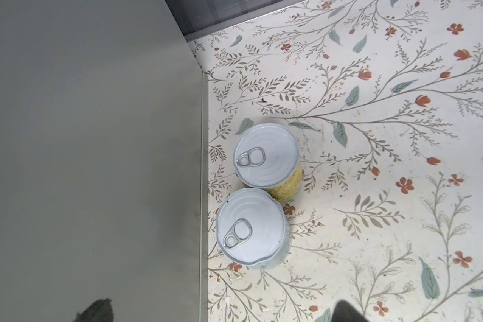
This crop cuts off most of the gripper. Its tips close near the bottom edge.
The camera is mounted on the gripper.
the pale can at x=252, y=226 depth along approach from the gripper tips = 14.8 cm
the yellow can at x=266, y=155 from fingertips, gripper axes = right: 5.3 cm, down: 2.8 cm, forward: 20.0 cm
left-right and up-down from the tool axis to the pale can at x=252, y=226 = right: 3.4 cm, down: 7.9 cm
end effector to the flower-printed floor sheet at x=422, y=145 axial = 20.6 cm
